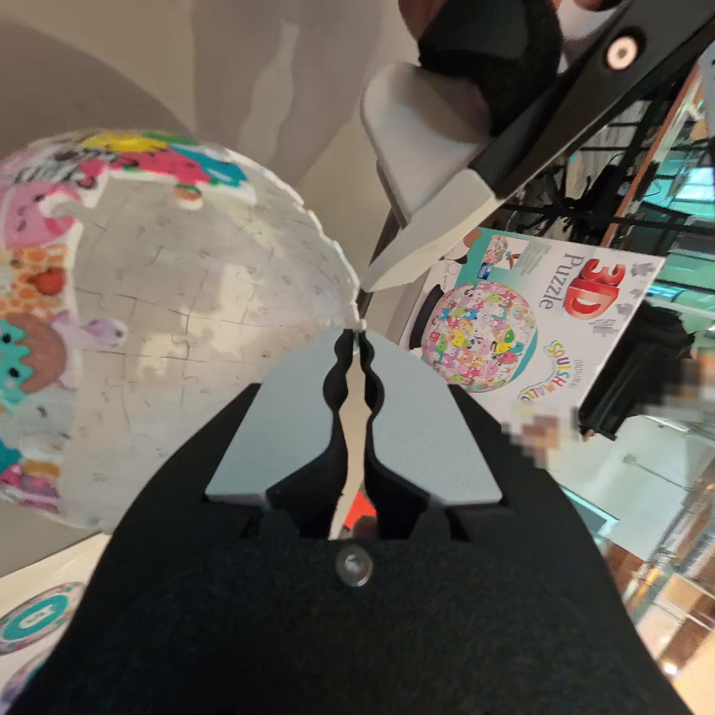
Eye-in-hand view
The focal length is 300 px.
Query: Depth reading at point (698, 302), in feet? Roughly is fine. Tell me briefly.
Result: Relative to the camera, point (698, 302) sits at a depth of 16 ft.
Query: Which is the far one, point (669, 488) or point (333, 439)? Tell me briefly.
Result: Comparing how far point (669, 488) and point (333, 439) are from the camera, the farther is point (669, 488).
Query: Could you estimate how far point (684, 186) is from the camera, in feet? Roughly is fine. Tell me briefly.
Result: From the lens, point (684, 186) is about 11 ft away.
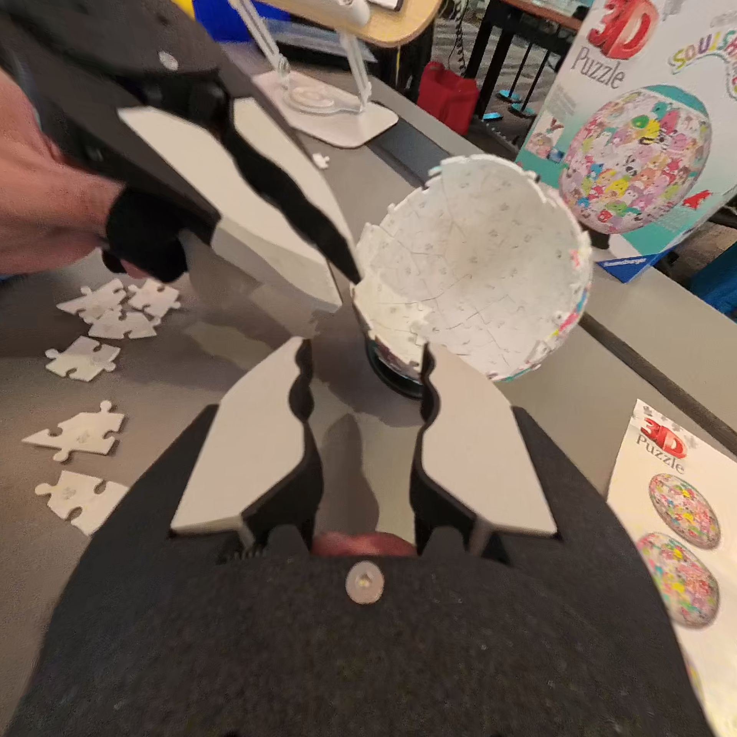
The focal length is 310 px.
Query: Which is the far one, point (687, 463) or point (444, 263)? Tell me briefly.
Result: Comparing how far point (687, 463) and point (444, 263) are from the camera, the farther is point (687, 463).
